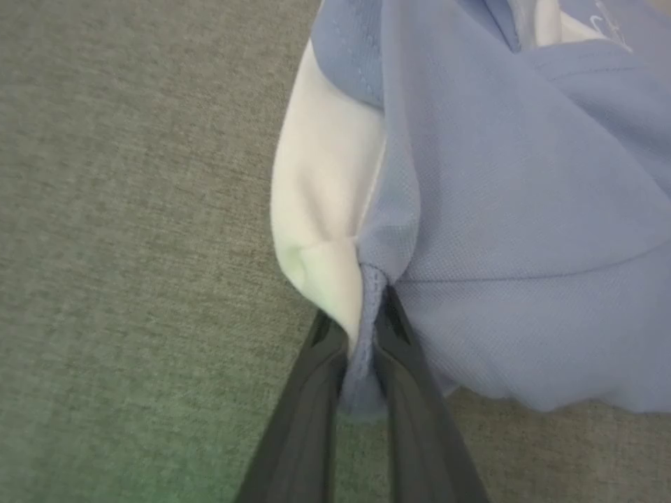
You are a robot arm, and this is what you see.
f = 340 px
camera-to-point at [509, 416] distance: 0.101 metres
camera-to-point at [253, 337] distance: 0.096 metres
camera-to-point at [193, 91] distance: 0.118 metres
